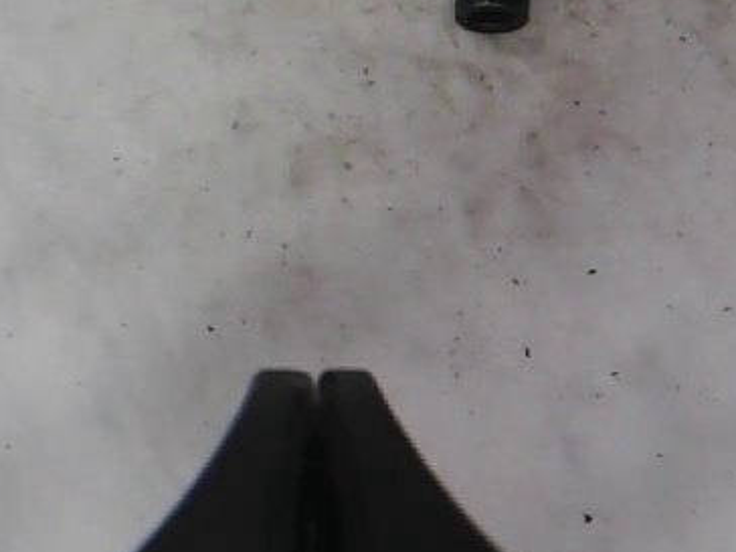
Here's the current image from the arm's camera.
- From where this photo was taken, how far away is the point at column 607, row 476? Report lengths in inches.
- Roughly 9.5 inches from the viewpoint.
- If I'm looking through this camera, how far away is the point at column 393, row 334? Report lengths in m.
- Estimated at 0.240 meters.
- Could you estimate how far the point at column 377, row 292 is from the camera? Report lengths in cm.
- It's 24.1 centimeters away.
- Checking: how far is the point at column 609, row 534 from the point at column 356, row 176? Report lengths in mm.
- approx 100 millimeters
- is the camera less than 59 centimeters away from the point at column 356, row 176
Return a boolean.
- True
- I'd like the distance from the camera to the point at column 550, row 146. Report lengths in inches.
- About 9.8 inches.
